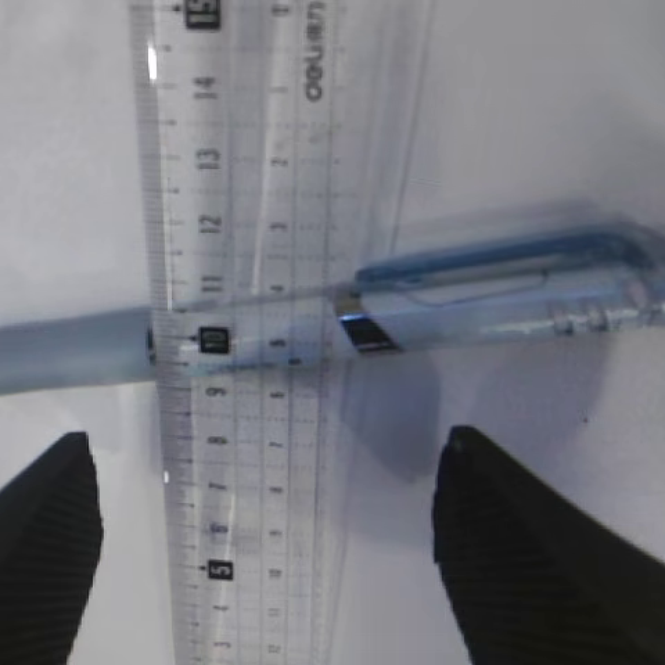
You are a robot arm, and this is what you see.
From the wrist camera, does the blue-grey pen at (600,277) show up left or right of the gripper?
right

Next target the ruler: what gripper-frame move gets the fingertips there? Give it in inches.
0.0 in left; 1.6 in up; 0.3 in forward

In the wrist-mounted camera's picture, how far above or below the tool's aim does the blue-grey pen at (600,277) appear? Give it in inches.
1.3 in up

